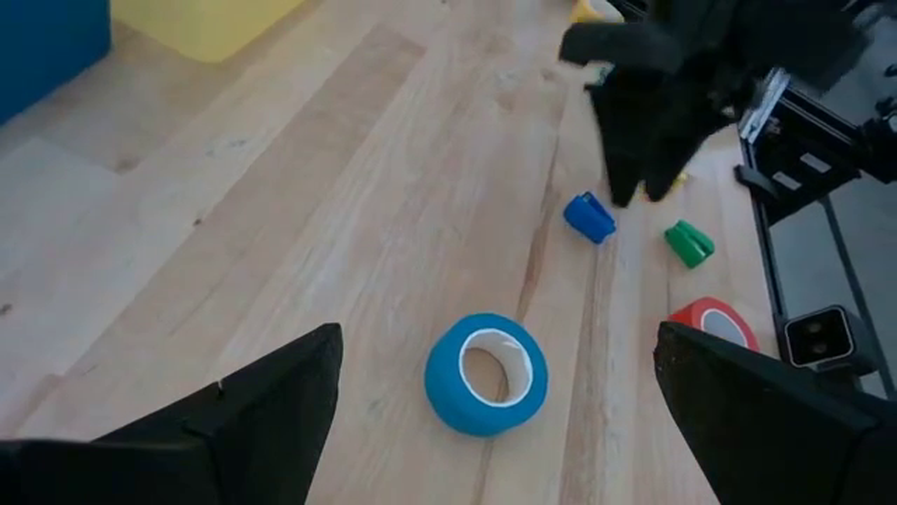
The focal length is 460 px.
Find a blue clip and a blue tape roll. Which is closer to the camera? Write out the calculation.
Blue clip: pixel (586, 216), depth ~ 34.3 cm
Blue tape roll: pixel (481, 418), depth ~ 21.9 cm
Depths: 21.9 < 34.3
Closer to the camera: blue tape roll
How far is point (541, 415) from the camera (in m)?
0.257
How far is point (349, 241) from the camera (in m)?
0.269
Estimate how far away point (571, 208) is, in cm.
34.7
